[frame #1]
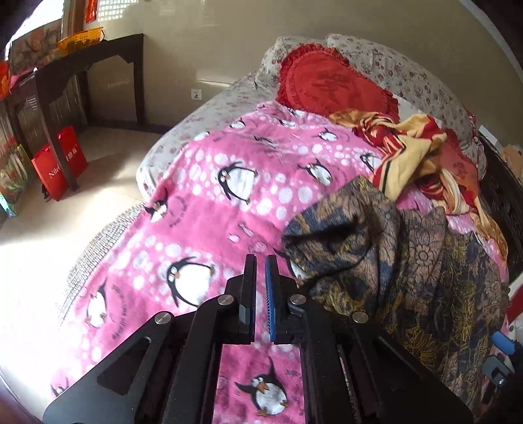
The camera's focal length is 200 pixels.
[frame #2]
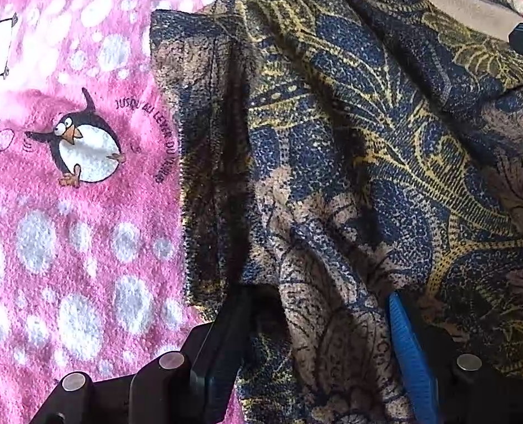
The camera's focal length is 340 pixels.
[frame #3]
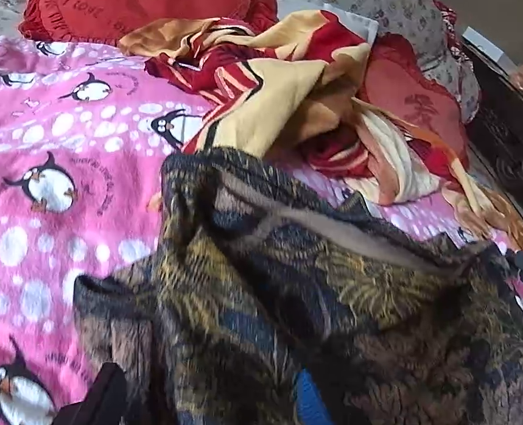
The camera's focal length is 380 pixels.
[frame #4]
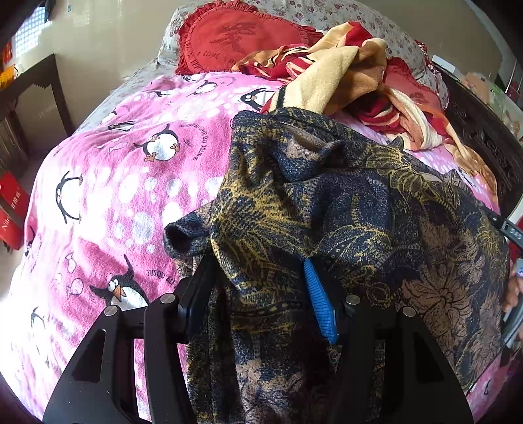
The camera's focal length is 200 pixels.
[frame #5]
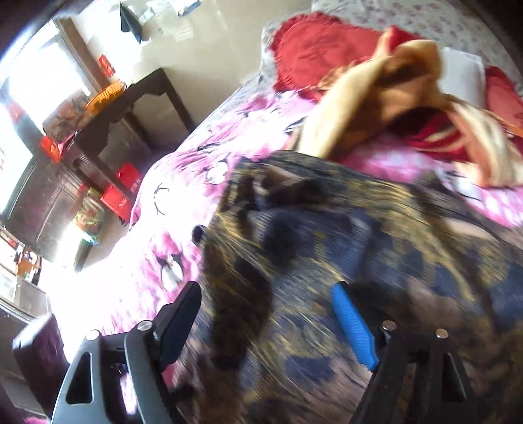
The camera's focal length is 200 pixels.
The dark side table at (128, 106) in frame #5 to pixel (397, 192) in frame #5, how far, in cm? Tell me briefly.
Somewhere around 154.0 centimeters.

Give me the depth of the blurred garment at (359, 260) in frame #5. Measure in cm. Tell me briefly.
Roughly 11.9 centimeters from the viewpoint.

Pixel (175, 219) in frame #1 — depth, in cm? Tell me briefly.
Around 22.7 centimeters.

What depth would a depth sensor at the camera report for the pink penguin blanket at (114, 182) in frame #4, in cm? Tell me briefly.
Maybe 13.3 centimeters.

